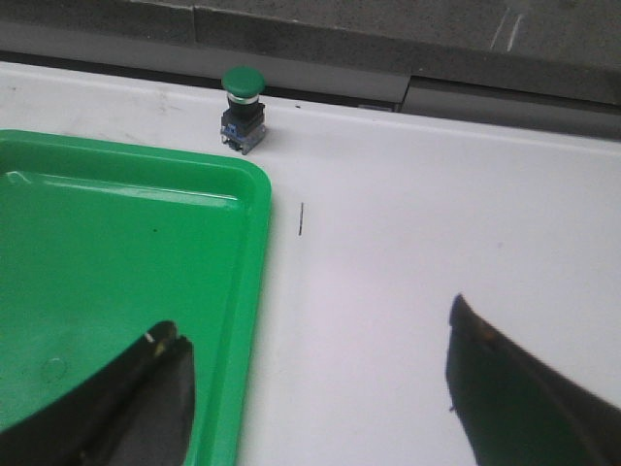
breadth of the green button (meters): 0.037
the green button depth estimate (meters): 0.427
